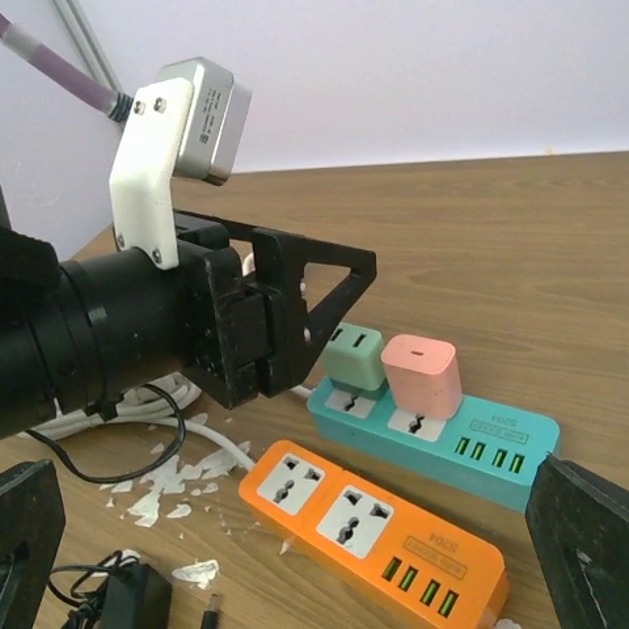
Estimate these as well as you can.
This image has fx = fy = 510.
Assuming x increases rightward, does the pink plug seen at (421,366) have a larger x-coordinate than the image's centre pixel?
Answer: yes
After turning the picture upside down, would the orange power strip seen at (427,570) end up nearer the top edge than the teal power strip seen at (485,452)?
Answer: yes
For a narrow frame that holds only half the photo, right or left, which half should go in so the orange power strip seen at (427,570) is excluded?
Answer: left
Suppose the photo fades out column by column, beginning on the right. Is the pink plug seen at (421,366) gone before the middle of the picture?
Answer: yes
